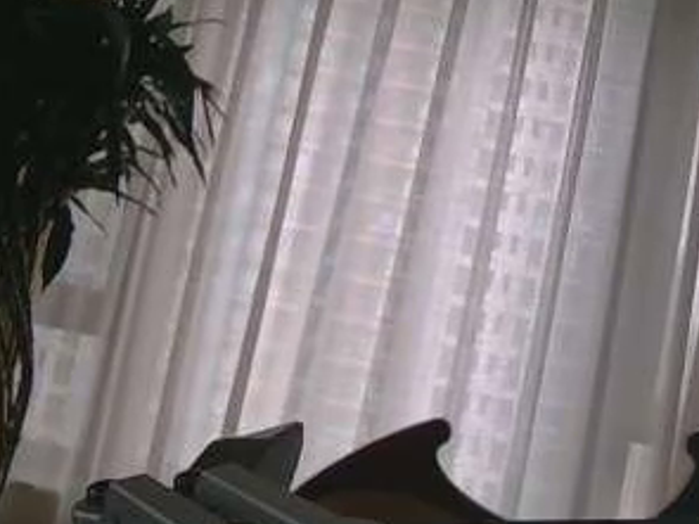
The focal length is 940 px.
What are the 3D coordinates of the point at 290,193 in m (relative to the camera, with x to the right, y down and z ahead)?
(-0.156, -0.190, 2.598)

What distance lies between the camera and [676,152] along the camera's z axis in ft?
8.254

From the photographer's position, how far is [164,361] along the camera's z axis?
2602 mm

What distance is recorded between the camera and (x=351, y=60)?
2.619 m

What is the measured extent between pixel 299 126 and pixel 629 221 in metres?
0.947

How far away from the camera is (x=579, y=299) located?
2498 millimetres

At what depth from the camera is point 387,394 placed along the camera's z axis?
251.8 centimetres

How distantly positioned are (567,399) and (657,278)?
41.4 cm

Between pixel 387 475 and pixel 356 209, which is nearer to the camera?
pixel 387 475

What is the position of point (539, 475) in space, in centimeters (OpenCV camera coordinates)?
(50.5, 56.7, 246.3)

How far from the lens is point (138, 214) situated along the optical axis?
2.651 meters

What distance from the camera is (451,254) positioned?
2.539 metres

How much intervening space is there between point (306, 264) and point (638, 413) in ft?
3.223

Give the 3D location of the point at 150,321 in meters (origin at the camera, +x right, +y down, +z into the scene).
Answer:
(-0.529, 0.157, 2.623)

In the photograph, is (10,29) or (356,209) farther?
(356,209)

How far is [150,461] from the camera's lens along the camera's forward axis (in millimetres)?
2516

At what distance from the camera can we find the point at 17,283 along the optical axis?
1904 mm

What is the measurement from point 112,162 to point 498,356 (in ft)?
3.669

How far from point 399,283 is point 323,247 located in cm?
22.8

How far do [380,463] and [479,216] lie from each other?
2.848 feet
